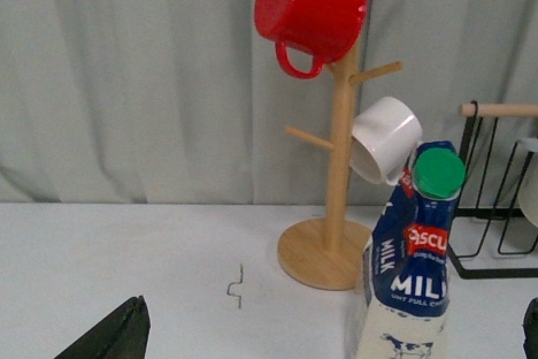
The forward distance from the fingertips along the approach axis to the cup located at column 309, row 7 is 30 cm.
